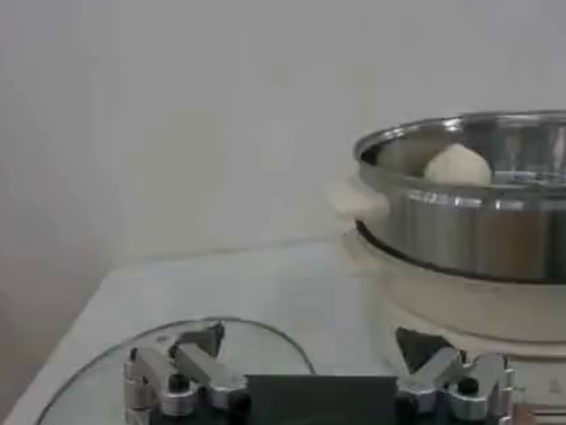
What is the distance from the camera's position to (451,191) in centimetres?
31.1

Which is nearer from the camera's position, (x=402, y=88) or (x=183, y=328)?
(x=183, y=328)

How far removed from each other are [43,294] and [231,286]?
0.401 meters

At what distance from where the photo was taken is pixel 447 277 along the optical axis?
334 millimetres

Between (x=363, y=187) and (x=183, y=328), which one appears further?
(x=183, y=328)

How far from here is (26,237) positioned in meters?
0.775

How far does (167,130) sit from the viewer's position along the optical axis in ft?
2.315

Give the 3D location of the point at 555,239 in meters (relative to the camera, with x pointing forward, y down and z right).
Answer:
(0.292, 0.018, 0.184)

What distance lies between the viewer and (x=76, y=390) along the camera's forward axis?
1.601ft

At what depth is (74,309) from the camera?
828mm

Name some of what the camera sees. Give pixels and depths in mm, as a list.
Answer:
- steamer wall [531, 234]: 295 mm

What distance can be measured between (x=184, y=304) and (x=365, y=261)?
0.325 m

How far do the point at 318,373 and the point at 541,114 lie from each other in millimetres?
385

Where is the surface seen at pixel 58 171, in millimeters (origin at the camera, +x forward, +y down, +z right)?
(731, -67, -371)

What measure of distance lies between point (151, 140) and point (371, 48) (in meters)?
0.370

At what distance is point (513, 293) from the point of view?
0.317 m

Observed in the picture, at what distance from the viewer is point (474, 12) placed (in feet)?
2.093

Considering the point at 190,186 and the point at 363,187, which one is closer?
the point at 363,187
